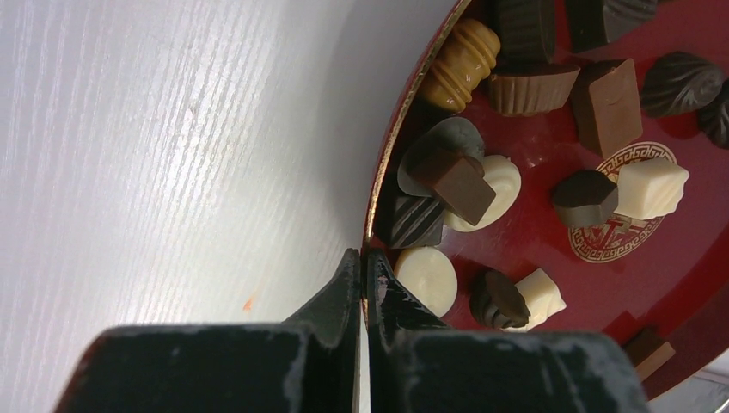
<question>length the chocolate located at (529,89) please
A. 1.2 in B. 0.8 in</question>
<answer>A</answer>
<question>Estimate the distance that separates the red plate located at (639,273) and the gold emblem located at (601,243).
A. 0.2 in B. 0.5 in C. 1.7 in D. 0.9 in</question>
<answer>C</answer>
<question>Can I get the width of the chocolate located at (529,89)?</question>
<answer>0.7 in.</answer>
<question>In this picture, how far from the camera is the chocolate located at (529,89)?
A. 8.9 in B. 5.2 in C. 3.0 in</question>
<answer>B</answer>
